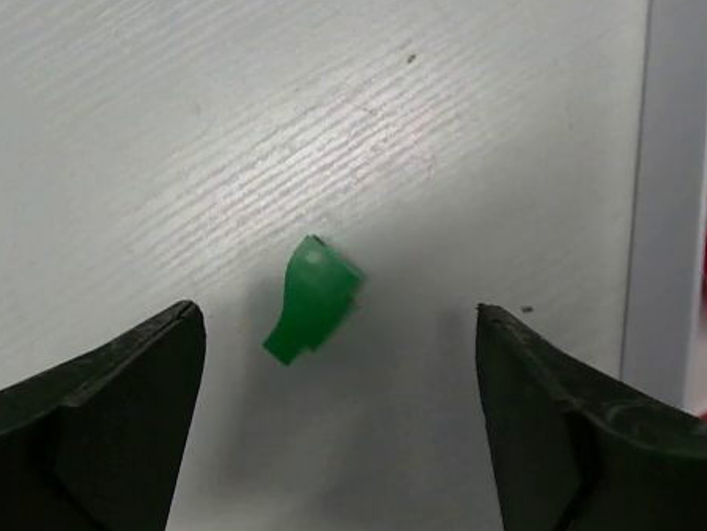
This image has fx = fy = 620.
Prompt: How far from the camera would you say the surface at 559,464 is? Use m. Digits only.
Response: 0.085

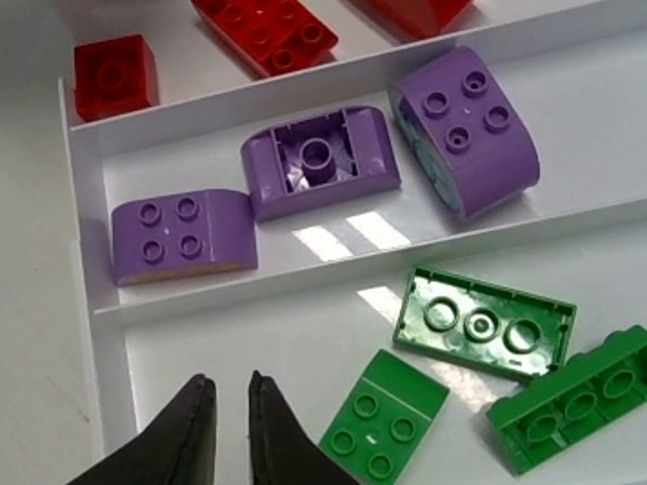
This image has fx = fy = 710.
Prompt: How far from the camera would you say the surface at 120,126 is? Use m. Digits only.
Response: 0.304

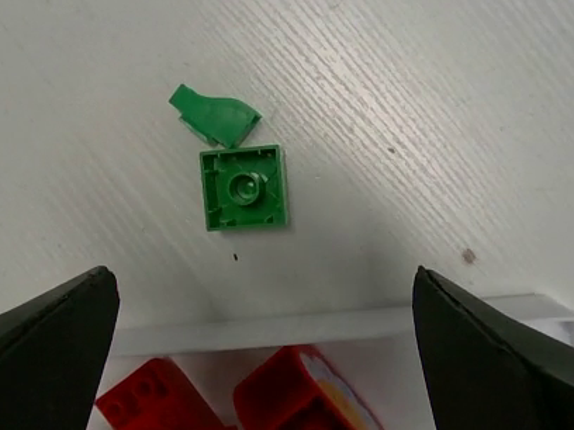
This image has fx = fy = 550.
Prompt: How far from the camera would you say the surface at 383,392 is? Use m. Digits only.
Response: 0.238

